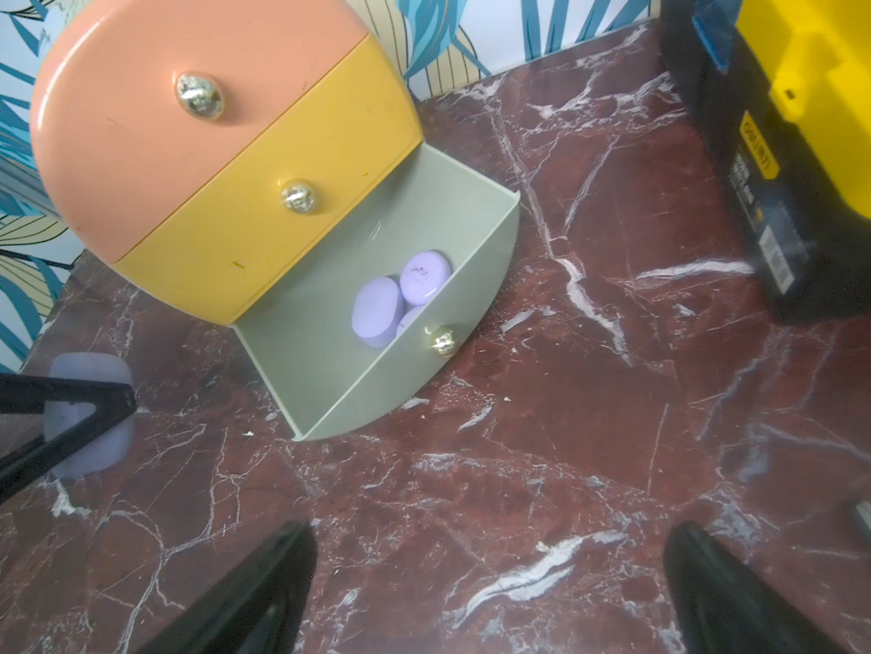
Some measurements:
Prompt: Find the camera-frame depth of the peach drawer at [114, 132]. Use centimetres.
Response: about 20.1cm

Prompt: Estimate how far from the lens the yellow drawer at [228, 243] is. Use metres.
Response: about 0.259m

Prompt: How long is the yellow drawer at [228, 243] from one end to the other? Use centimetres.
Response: about 22.4cm

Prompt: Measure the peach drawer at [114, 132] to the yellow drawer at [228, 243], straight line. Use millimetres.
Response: about 76mm

